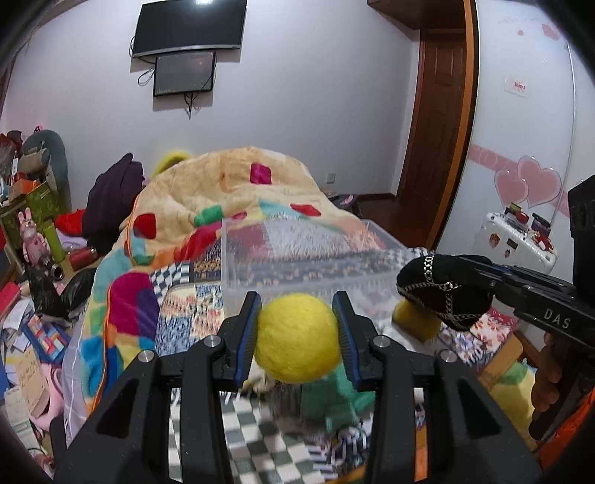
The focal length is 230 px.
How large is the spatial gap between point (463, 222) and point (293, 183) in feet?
3.419

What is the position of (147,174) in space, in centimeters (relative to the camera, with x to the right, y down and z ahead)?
(-104.9, -46.0, 129.4)

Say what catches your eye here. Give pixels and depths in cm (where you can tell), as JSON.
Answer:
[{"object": "yellow felt ball", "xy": [298, 343], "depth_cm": 9.1}, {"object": "white suitcase", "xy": [521, 242]}, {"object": "green knitted glove", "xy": [335, 398], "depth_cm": 13.7}, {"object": "clear plastic bin", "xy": [298, 261]}]

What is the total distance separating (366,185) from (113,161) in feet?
7.352

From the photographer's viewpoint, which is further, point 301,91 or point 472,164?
point 301,91

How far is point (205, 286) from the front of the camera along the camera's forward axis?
29.6 cm

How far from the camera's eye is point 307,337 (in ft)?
0.302

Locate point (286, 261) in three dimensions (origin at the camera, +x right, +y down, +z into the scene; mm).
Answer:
(-19, 35, 380)

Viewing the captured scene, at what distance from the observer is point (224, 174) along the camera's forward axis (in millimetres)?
756

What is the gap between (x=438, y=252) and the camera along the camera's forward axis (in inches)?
52.28

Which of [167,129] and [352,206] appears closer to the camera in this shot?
[167,129]

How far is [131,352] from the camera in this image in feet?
0.977

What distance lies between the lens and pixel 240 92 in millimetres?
1281

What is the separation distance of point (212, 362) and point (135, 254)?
0.608 metres

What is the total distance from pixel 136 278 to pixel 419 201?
230.4cm

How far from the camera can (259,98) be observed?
4.467 feet

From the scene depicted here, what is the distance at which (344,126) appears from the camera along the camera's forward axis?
5.747ft

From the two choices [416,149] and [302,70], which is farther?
[416,149]
